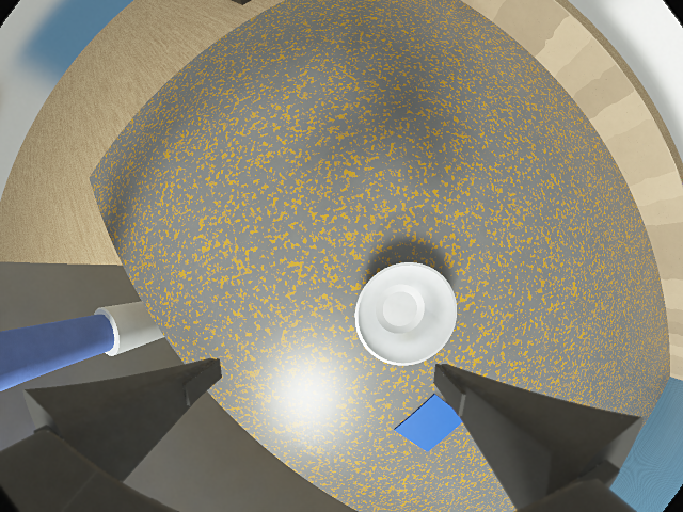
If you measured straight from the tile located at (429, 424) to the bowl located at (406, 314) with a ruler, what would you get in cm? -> around 17.7 centimeters
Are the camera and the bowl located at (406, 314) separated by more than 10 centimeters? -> yes
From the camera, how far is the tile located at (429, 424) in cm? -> around 29.9 centimeters
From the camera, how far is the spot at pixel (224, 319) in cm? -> around 31.6 centimeters
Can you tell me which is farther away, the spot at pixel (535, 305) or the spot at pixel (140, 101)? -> the spot at pixel (140, 101)
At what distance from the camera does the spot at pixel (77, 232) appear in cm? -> around 107.6 centimeters
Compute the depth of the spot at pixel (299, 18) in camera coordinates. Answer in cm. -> around 33.5 centimeters
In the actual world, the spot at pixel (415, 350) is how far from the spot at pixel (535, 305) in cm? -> around 21.0 centimeters
